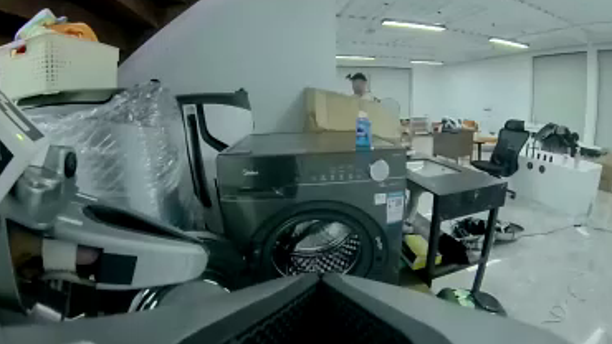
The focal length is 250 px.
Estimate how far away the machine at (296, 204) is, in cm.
76.6
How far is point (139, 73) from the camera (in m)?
1.49
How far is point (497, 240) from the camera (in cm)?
195.6
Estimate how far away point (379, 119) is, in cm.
141.1
